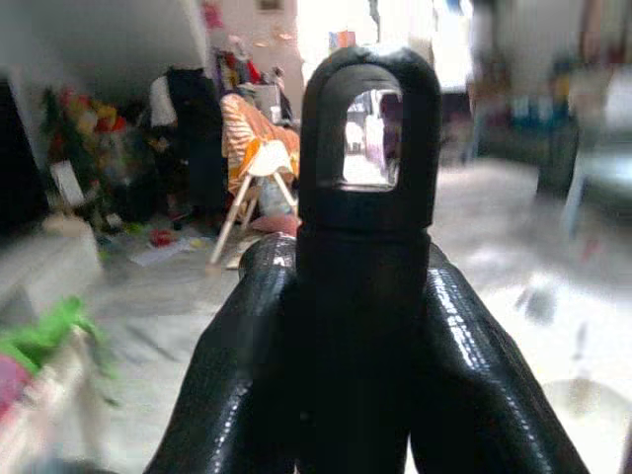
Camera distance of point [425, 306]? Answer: 0.068 m, roughly.
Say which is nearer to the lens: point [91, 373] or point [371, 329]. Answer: Looks like point [371, 329].
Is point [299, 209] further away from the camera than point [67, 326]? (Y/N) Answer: N
